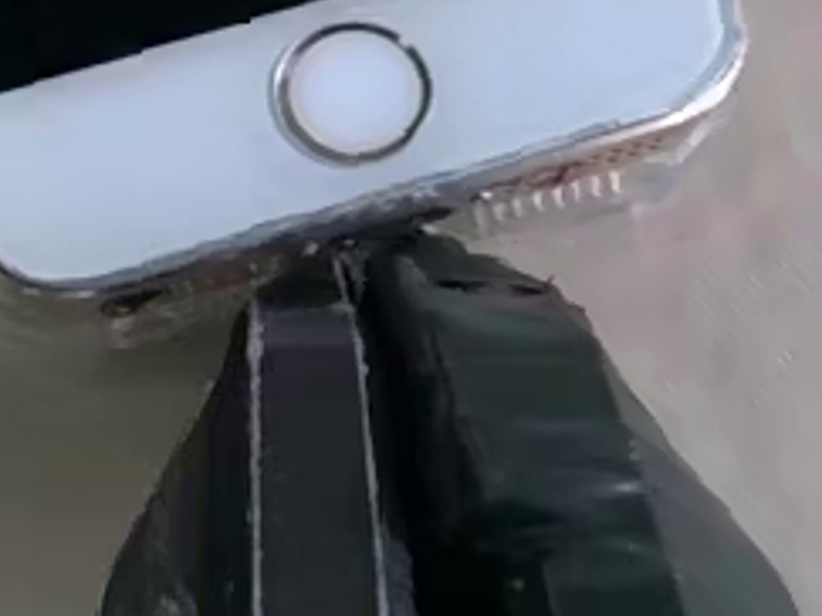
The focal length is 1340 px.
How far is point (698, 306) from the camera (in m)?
0.106
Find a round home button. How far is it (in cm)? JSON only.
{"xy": [356, 96], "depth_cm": 9.5}
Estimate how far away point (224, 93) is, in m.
0.095
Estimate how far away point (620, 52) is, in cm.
9.4
